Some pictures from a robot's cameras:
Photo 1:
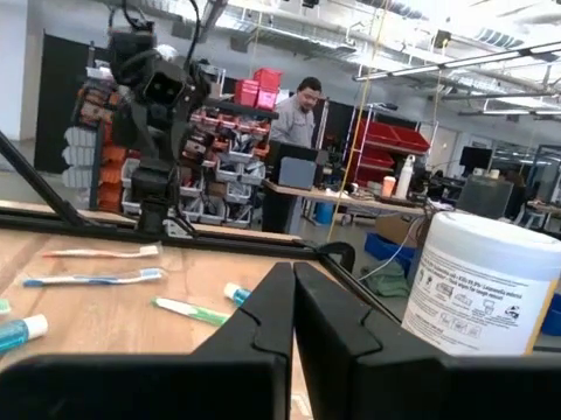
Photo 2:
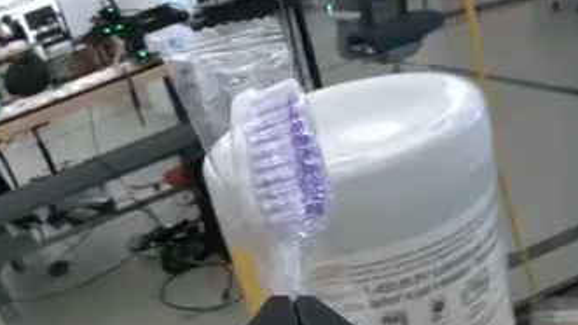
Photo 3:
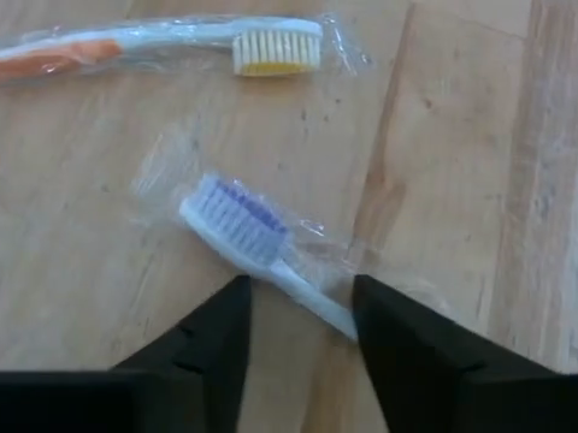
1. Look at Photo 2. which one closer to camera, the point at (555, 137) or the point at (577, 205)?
the point at (577, 205)
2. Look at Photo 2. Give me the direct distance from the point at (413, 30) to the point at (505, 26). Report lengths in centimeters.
about 161 centimeters
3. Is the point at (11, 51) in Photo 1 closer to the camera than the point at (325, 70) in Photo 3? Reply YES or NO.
NO
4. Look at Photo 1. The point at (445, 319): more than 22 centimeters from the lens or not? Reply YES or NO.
YES
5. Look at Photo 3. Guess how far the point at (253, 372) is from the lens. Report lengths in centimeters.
about 11 centimeters
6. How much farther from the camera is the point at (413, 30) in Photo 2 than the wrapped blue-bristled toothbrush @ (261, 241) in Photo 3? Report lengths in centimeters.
337 centimeters
